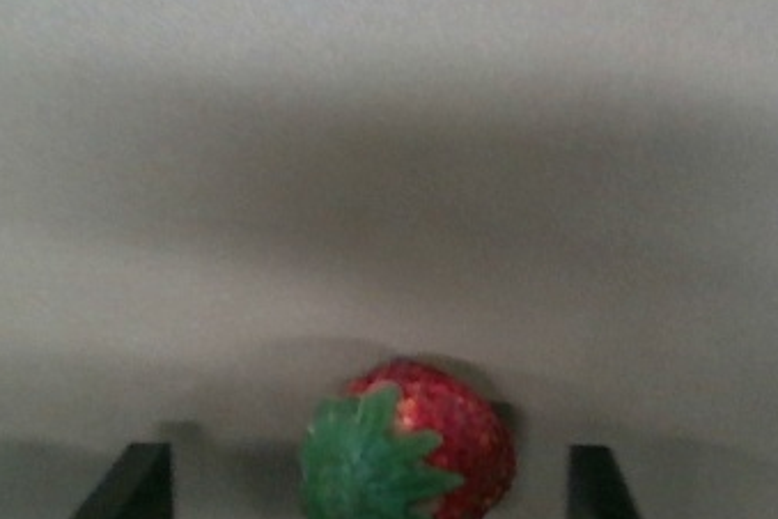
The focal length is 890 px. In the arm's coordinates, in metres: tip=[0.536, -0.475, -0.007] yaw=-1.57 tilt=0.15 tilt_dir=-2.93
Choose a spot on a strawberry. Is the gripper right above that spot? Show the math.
Strawberry: at (405, 465)
Spot straight below the gripper: (369, 482)
Offset right in the picture ≈ 0.007 m
Offset up in the picture ≈ 0.020 m
Picture right, in the arm's axes = (cos(yaw), sin(yaw)) = (cos(-1.57), sin(-1.57)) = (0.001, -1.000)
Picture up, in the arm's axes = (-sin(yaw), cos(yaw)) = (1.000, 0.001)
Move = offset right · picture right + offset up · picture up = 0.007 · (0.001, -1.000) + 0.020 · (1.000, 0.001) = (0.020, -0.007) m
New position = tip + move = (0.536, -0.475) + (0.020, -0.007) = (0.556, -0.482) m
Distance to move = √(0.020² + (-0.007)²) = 0.021 m
Lined up (within 0.02 m)? 0.021 ≥ 0.02, so no
